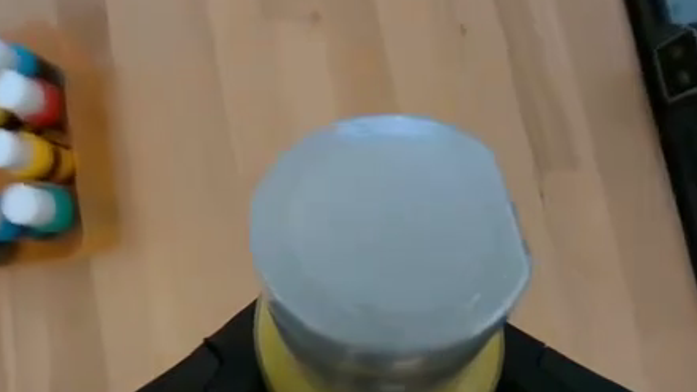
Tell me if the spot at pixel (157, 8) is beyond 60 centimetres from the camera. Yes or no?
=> no
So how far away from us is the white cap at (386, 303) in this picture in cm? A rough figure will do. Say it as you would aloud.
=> five centimetres
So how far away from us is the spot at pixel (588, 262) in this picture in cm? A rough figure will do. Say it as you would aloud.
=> forty-one centimetres
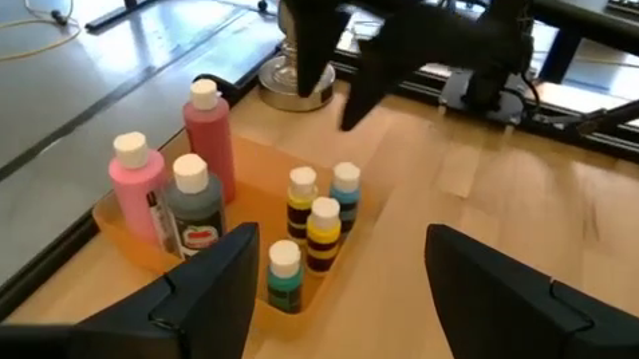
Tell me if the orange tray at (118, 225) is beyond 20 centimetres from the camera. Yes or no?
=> yes
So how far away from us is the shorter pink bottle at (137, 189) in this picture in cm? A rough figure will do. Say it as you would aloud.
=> thirty-eight centimetres
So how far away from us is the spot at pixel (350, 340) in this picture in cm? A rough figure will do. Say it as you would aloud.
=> forty-three centimetres
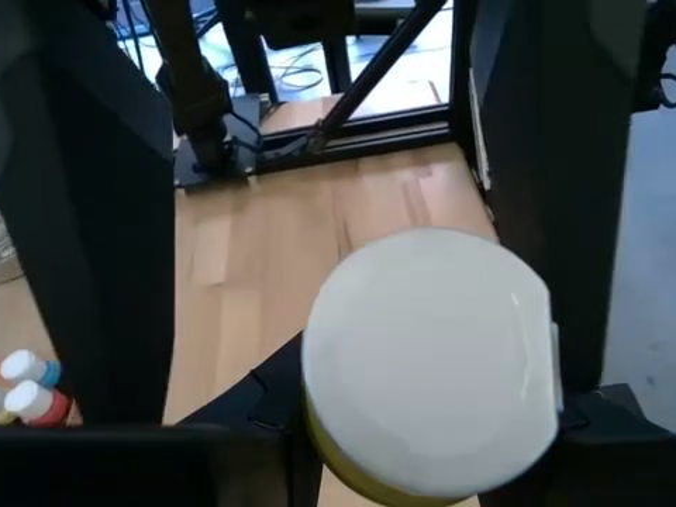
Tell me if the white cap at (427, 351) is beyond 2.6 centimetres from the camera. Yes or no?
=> yes
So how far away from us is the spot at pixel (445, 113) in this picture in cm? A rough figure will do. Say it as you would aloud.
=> sixty-eight centimetres
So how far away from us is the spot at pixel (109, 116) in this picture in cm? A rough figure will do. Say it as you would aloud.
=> seven centimetres
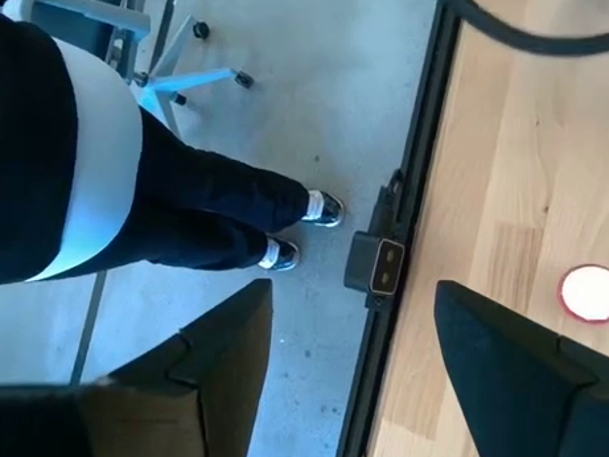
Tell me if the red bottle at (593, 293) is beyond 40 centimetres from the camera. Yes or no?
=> no
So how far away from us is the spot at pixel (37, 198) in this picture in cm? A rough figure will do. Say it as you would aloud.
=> sixty centimetres
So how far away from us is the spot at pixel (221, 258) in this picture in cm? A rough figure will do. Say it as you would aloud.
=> one hundred ten centimetres
